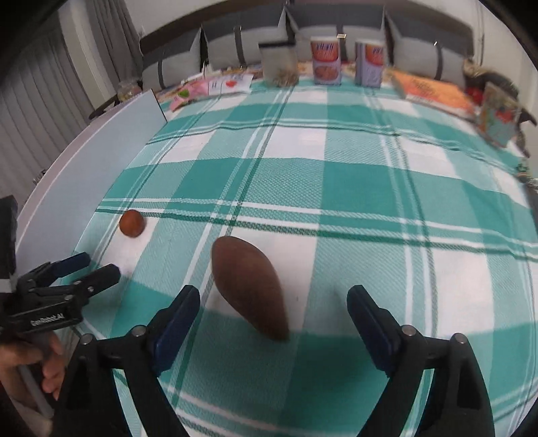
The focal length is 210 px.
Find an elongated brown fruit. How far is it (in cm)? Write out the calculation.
Location: (245, 276)
Edges: (232, 307), (274, 269)
Size in the image = sqrt((274 - 232)^2 + (307 - 269)^2) = 57 px
Physical size ≈ 3.5 cm
Depth = focal length * physical size / size in the image = 210 * 3.5 / 57 = 12.9 cm
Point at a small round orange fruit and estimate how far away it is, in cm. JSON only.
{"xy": [131, 222], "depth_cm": 18.9}
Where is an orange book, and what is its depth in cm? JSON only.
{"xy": [410, 90], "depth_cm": 29.1}
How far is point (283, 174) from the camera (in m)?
0.213
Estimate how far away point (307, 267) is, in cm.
15.3
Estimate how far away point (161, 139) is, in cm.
34.0
